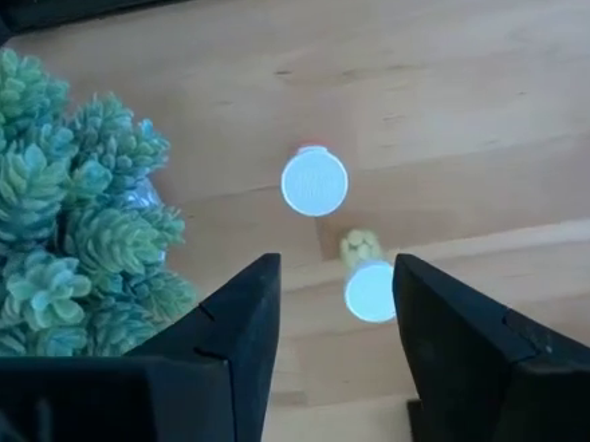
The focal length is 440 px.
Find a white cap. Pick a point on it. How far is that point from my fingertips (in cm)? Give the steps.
Where the fingertips would meet: at (336, 280), depth ≈ 11.0 cm
White cap: at (314, 178), depth ≈ 16.9 cm
Ahead = object depth − fingertip depth = 16.9 − 11.0 = 5.9 cm
Right of the fingertips ≈ -0.3 cm
Down from the fingertips ≈ -2.9 cm
Total distance = √(ahead² + right² + down²) = √(5.9² + (-0.3)² + (-2.9)²) = 6.6 cm
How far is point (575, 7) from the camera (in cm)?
20.9
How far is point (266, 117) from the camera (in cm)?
22.5
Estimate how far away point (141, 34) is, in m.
0.215
